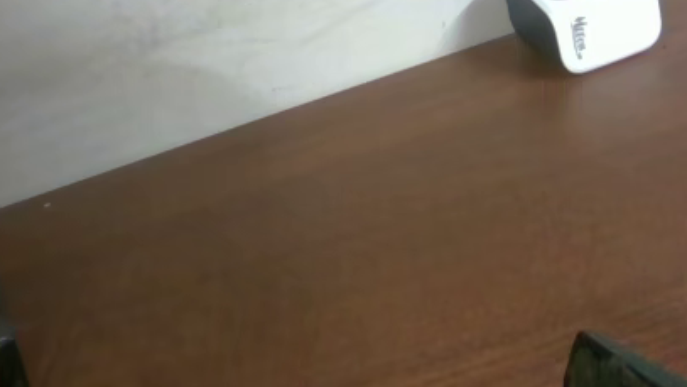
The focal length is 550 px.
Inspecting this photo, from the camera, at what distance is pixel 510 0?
568mm

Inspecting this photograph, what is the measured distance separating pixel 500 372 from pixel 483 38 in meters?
0.432

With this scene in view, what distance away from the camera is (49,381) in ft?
1.232

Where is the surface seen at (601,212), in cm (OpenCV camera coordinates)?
(16.2, 1.1, 35.8)

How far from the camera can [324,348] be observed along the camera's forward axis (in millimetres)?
331

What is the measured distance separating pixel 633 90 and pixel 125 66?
507mm

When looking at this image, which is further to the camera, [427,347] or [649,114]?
[649,114]

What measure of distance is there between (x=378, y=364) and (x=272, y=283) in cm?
11.3

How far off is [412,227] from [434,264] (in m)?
0.044

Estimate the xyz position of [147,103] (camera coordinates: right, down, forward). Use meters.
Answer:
(-0.230, -0.105, 0.624)

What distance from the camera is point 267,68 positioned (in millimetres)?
615

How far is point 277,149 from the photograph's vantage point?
0.565m

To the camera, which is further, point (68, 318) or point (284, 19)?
point (284, 19)

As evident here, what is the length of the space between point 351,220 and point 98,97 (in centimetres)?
37.1

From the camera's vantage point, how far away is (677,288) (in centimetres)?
29.8

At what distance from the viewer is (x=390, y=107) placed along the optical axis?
0.566 meters

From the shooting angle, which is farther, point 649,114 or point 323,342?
point 649,114

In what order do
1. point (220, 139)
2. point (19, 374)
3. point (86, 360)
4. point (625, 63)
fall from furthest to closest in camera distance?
point (220, 139), point (625, 63), point (86, 360), point (19, 374)

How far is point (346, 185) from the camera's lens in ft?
1.546

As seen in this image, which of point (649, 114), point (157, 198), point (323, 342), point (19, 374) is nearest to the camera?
point (19, 374)

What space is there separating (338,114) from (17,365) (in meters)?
0.514

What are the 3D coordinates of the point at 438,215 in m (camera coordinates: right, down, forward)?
(0.067, 0.015, 0.404)

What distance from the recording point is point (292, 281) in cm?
39.0
